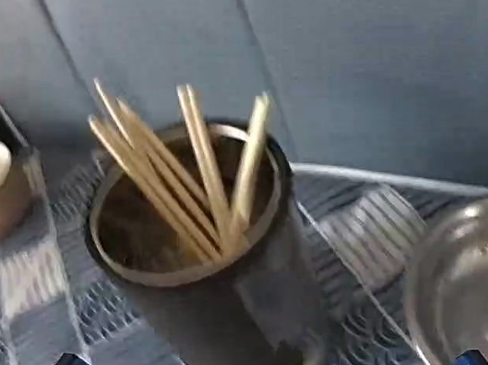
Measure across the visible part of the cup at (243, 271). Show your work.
Actual size: about 9.0 cm
Edge pixels: (131, 300), (307, 256)
Size in pixels = sqrt((307 - 131)^2 + (300 - 256)^2) = 181 px
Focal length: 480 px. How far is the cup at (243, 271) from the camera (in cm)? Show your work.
Distance = focal length * actual size / size in pixels = 480 * 9.0 / 181 = 23.9 cm
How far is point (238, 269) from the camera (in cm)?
20.4
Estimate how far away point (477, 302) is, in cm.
31.9
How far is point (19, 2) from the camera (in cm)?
37.0
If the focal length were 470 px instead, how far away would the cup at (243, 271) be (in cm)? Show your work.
Distance = focal length * actual size / size in pixels = 470 * 9.0 / 181 = 23.4 cm
